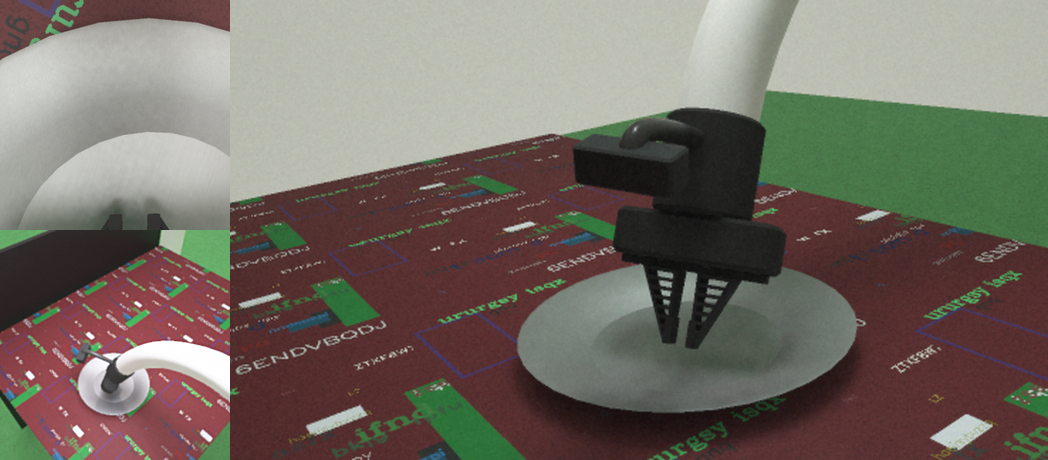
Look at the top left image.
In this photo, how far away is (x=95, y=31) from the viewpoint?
12.4 centimetres

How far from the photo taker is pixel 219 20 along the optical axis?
0.143 meters

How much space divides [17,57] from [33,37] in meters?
0.025

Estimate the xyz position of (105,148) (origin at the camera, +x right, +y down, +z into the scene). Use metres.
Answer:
(-0.005, 0.017, 0.145)

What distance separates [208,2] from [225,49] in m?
0.033

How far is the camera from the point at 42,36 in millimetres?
146

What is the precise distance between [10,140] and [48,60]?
1.60 inches

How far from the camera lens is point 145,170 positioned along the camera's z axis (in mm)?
146

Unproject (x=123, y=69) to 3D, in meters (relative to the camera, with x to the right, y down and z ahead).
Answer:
(0.004, -0.020, 0.131)

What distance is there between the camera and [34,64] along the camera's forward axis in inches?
5.00

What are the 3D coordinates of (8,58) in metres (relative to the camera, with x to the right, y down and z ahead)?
(-0.043, -0.023, 0.125)

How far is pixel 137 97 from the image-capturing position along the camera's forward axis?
0.450 feet

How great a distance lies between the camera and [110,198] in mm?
147

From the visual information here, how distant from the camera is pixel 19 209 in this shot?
148 millimetres

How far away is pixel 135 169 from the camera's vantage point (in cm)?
14.6
